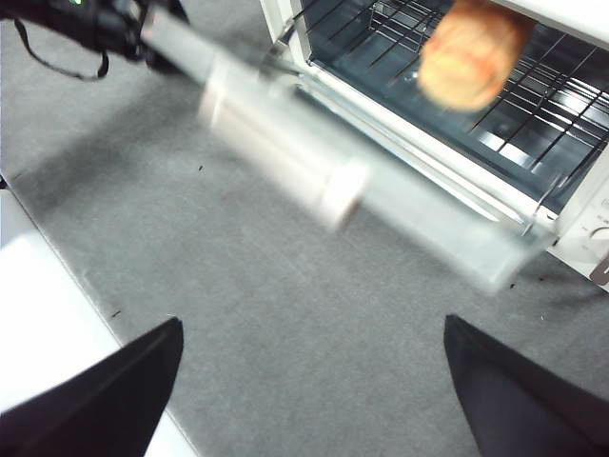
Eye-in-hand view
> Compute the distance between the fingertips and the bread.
226 mm.
